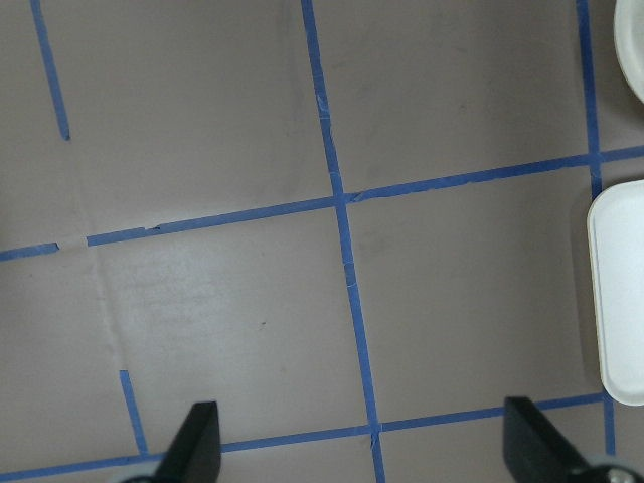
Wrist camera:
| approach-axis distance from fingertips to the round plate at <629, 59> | 26.4 cm. |
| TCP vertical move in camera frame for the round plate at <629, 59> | Up. |
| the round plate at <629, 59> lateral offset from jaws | 25.1 cm to the right. |
